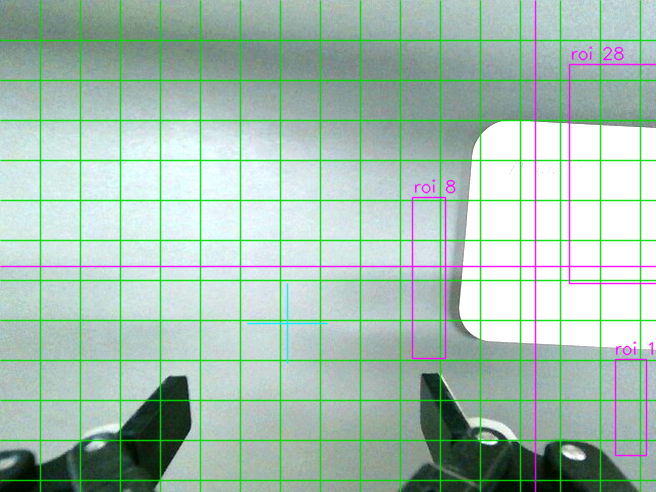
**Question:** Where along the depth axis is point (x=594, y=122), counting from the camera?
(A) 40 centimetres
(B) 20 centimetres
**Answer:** A

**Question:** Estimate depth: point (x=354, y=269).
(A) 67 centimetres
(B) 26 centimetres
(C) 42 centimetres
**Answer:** C

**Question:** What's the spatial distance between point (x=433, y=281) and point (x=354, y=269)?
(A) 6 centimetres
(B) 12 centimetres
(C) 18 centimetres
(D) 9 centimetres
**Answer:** D

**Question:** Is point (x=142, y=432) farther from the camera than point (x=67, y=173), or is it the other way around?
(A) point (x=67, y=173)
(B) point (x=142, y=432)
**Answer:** A

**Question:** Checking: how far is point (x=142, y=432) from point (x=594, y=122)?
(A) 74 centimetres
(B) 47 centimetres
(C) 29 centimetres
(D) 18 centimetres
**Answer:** B

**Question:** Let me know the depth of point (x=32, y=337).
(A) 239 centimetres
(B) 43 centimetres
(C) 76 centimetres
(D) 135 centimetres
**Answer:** B

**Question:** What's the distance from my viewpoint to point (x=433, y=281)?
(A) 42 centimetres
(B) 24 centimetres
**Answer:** A

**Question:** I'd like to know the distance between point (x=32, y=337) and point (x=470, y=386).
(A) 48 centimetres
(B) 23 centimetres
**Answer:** A

